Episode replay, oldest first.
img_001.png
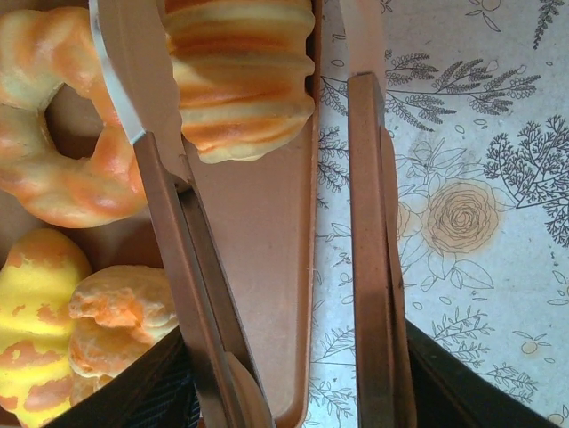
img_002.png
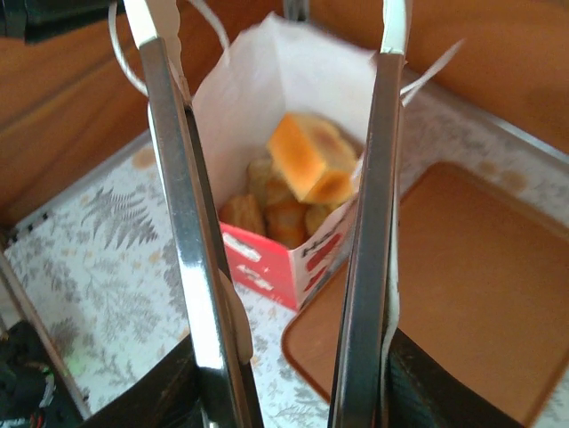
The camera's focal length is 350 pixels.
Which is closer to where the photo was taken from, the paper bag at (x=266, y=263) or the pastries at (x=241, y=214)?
The paper bag.
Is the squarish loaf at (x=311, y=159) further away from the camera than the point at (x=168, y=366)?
Yes.
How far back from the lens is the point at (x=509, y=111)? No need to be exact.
~56 cm.
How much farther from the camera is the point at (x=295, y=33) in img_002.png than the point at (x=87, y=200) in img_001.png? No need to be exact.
17 cm.
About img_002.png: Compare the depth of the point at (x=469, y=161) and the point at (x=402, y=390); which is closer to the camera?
The point at (x=402, y=390).
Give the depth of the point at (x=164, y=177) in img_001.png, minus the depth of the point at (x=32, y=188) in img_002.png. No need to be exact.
-52 cm.
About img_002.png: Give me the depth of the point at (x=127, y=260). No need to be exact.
~53 cm.
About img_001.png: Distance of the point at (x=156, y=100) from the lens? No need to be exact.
~10 cm.
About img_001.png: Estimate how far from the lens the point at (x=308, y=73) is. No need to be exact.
~15 cm.
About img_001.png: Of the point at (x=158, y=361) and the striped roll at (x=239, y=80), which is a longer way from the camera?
The striped roll at (x=239, y=80).
